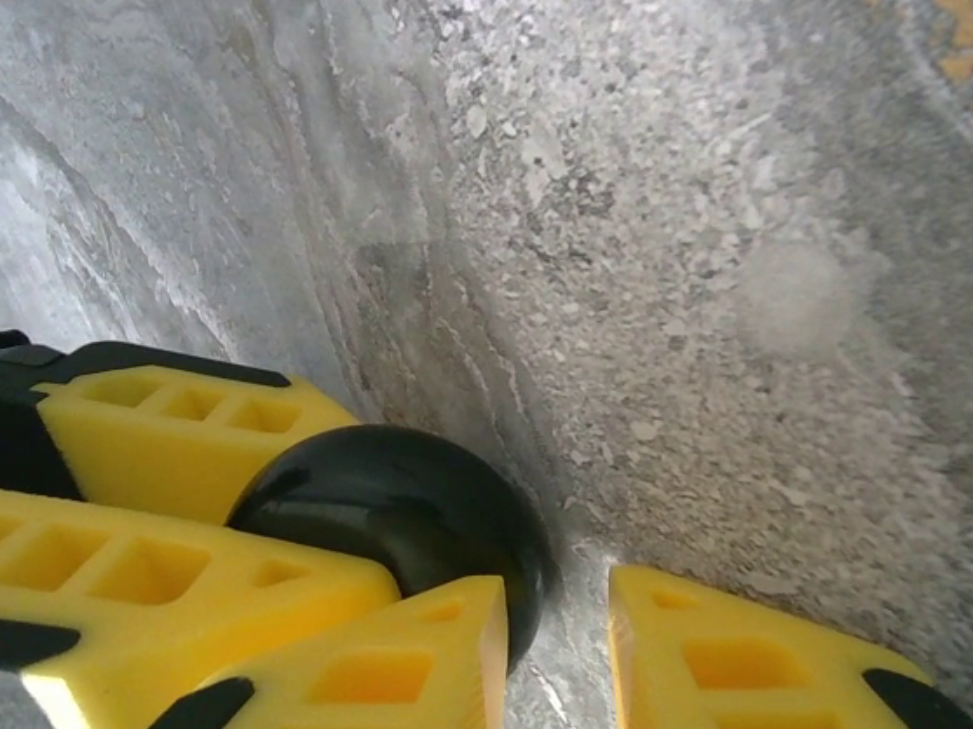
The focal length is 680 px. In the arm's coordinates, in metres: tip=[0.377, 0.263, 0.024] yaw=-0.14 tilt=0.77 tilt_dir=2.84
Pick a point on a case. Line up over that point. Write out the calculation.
Case: at (408, 508)
Going straight down, the gripper lands at: (555, 600)
Offset right in the image ~ -0.015 m
Offset up in the image ~ 0.013 m
Image right, in the arm's axes = (cos(yaw), sin(yaw)) = (cos(-0.14), sin(-0.14)) = (0.990, -0.140)
Image up, in the arm's axes = (-sin(yaw), cos(yaw)) = (0.140, 0.990)
Move = offset right * image right + offset up * image up = -0.015 * (0.990, -0.140) + 0.013 * (0.140, 0.990) = (-0.013, 0.015) m
New position = tip + move = (0.377, 0.263) + (-0.013, 0.015) = (0.364, 0.278) m
Length of the move = sqrt((-0.013)**2 + 0.015**2) = 0.01985 m
Lined up to begin with (within 0.02 m)? 0.01985 < 0.02, so yes
